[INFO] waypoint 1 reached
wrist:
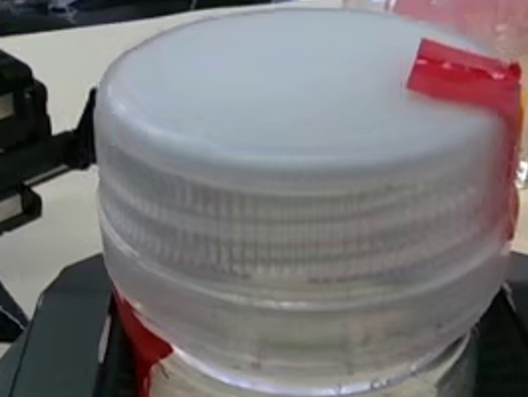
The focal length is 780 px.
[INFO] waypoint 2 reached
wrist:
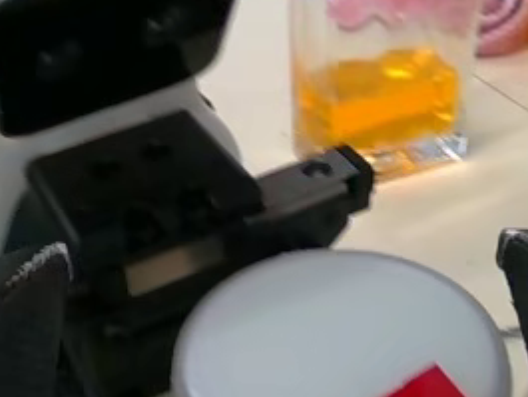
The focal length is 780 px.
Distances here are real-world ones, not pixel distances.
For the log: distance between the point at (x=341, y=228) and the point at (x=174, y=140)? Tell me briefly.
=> About 36 millimetres.
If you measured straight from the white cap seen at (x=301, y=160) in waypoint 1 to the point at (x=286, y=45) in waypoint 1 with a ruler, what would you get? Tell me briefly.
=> ~22 millimetres
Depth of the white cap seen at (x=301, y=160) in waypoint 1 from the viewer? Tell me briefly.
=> It's 58 millimetres away.
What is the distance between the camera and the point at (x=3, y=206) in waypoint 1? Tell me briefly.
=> Depth: 244 millimetres.
